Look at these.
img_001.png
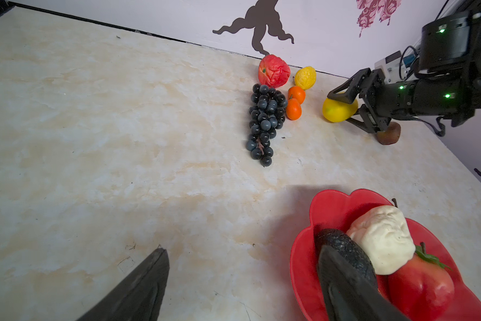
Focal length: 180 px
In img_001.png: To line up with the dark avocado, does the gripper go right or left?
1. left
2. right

2.

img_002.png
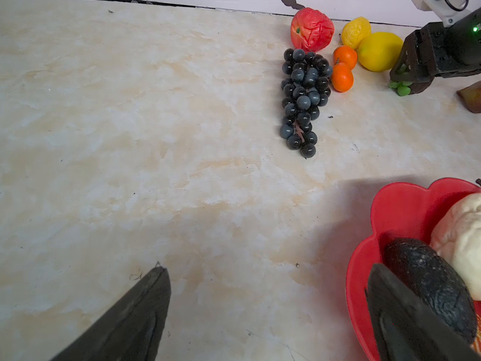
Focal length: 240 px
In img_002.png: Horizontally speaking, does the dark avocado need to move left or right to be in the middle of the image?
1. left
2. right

1.

